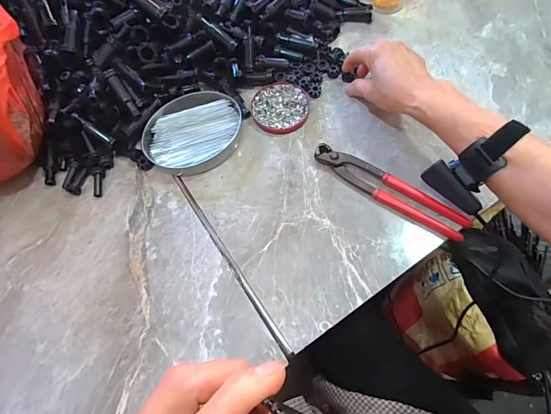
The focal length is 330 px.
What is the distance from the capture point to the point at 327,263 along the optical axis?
390 millimetres

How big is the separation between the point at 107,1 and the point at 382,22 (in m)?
0.413

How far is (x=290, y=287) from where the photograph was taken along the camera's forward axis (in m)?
0.381

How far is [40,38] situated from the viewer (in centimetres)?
46.1

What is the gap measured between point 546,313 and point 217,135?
22.26 inches

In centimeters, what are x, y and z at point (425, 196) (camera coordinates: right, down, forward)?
(18.1, -1.2, 40.5)

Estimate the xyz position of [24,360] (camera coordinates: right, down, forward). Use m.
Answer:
(-0.275, 0.168, 0.367)

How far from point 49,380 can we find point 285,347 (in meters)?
0.255

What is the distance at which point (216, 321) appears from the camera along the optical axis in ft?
1.225

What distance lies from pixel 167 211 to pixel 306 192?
17.9cm

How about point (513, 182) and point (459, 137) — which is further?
point (459, 137)

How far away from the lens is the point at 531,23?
51.3 cm

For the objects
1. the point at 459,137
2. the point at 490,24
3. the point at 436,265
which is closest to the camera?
the point at 459,137

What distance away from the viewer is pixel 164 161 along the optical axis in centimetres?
45.2

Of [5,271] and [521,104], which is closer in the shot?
[5,271]

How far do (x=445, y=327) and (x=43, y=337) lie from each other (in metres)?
0.625

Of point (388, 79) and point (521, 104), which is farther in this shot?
point (521, 104)

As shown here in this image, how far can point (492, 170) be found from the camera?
12.89 inches

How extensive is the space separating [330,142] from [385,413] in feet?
1.226

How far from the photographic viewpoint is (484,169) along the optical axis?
1.092 feet

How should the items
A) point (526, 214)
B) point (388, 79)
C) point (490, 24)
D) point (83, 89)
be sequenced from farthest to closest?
1. point (490, 24)
2. point (83, 89)
3. point (388, 79)
4. point (526, 214)

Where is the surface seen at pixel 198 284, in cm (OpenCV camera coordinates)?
(-9.0, 9.0, 39.0)

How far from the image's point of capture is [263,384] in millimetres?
139
